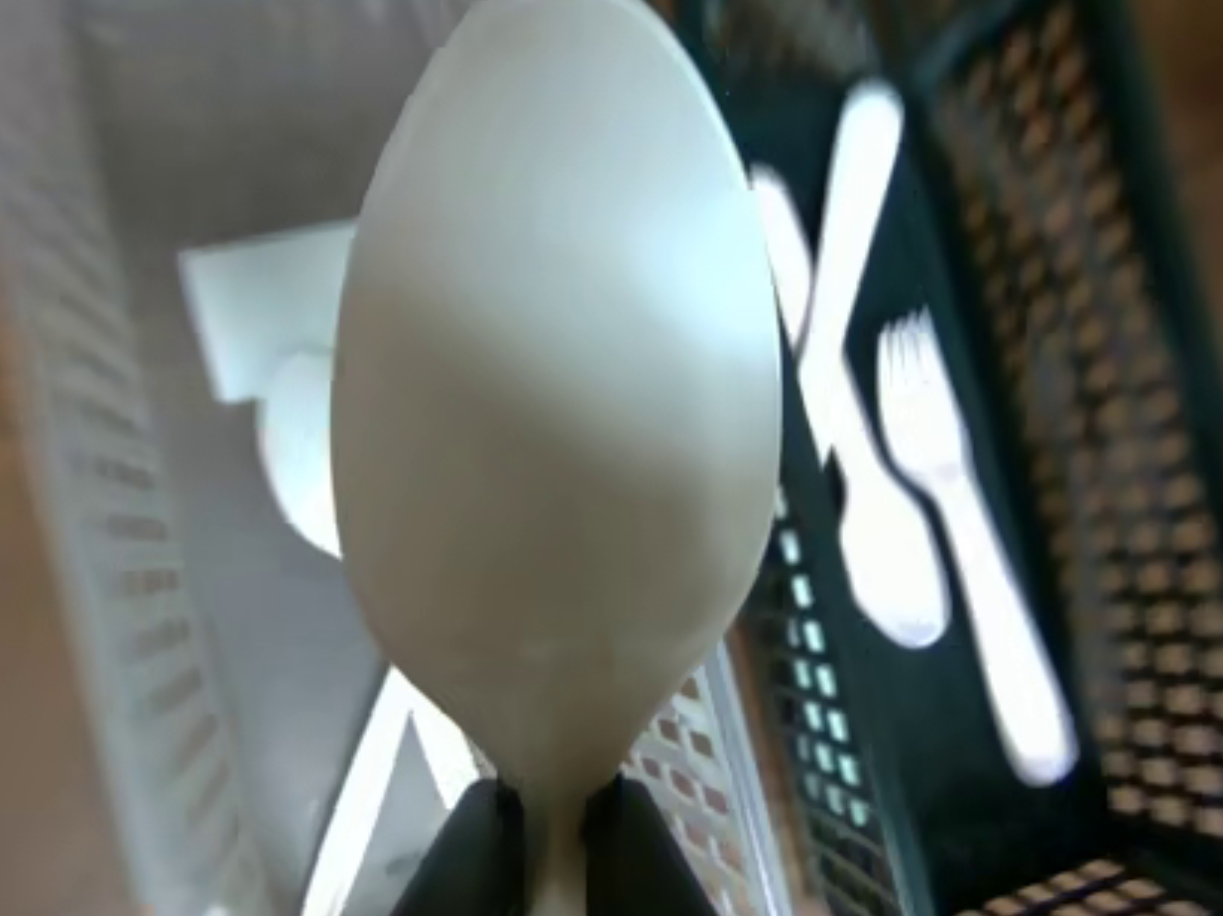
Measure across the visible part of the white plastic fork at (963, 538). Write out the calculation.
Real size: about 15.6 cm
Opposite edges: (889, 328), (1050, 783)
Size in the image = sqrt((1050 - 889)^2 + (783 - 328)^2) = 483 px
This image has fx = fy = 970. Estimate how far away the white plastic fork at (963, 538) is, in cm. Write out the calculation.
Distance = focal length * real size / size in the image = 970 * 15.6 / 483 = 31.3 cm
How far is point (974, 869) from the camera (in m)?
0.306
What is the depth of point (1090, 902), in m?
0.282
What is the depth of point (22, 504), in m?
0.264
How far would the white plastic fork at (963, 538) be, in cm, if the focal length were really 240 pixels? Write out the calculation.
Distance = focal length * real size / size in the image = 240 * 15.6 / 483 = 7.8 cm
